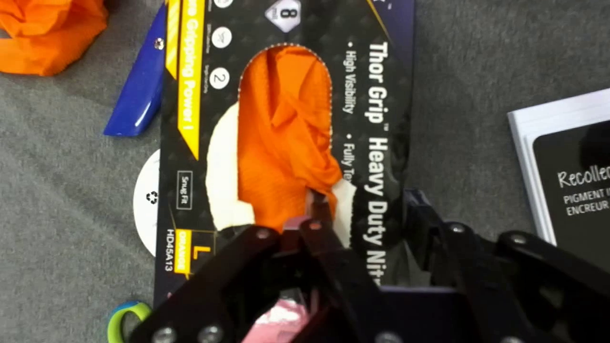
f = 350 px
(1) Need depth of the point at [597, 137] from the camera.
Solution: 8 in
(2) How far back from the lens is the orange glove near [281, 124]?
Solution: 7 in
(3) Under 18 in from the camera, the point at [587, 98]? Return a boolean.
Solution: True
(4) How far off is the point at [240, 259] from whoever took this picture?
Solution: 4 in
